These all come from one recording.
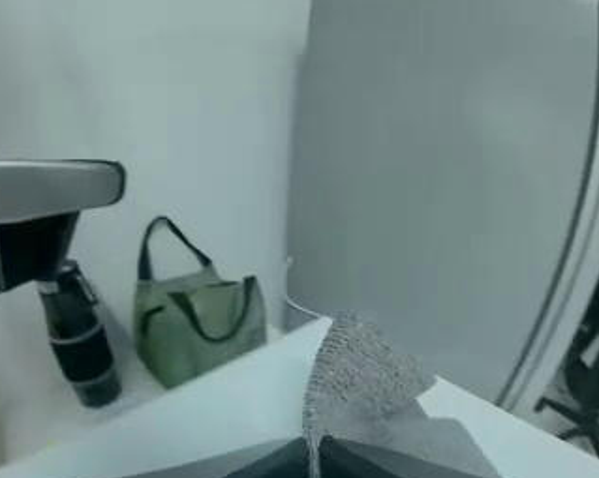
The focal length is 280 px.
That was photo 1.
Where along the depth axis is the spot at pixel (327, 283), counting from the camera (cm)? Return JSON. {"result_cm": 63.2}
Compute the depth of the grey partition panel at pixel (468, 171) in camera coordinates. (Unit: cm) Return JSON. {"result_cm": 42.1}
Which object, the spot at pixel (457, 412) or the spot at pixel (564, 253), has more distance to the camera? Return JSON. {"result": "spot at pixel (564, 253)"}
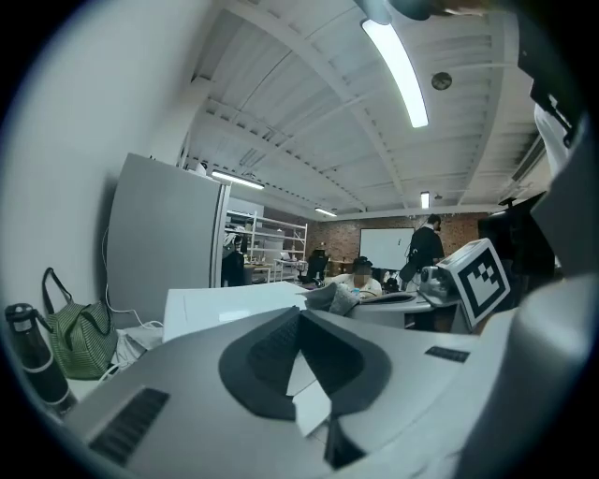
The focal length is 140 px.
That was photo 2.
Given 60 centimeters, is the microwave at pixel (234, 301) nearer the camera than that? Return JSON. {"result": true}
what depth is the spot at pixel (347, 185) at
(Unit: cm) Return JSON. {"result_cm": 386.5}
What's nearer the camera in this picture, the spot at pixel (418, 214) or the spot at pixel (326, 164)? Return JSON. {"result": "spot at pixel (326, 164)"}
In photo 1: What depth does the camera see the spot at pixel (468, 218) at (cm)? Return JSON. {"result_cm": 43.1}
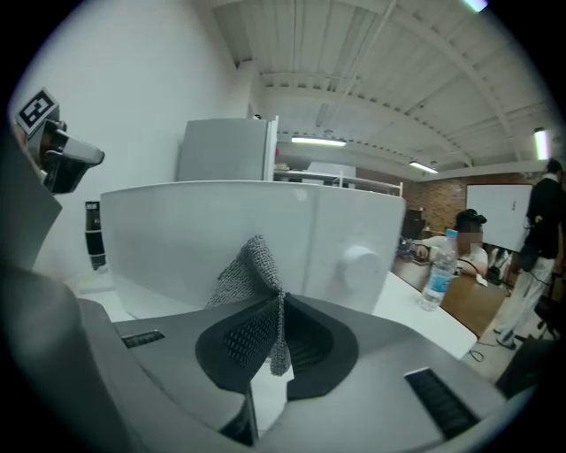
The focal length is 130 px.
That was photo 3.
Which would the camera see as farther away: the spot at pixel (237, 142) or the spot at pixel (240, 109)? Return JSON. {"result": "spot at pixel (240, 109)"}
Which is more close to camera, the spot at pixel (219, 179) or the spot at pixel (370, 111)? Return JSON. {"result": "spot at pixel (219, 179)"}
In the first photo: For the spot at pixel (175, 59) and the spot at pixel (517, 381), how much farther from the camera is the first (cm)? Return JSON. {"result_cm": 11.1}
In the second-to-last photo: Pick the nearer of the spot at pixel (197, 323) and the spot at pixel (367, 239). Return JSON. {"result": "spot at pixel (197, 323)"}
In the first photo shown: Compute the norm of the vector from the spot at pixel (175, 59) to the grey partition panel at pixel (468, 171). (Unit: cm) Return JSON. {"result_cm": 56.4}
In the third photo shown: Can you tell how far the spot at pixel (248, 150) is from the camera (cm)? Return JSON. {"result_cm": 69.6}
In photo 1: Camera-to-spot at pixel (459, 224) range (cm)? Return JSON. {"result_cm": 44.2}
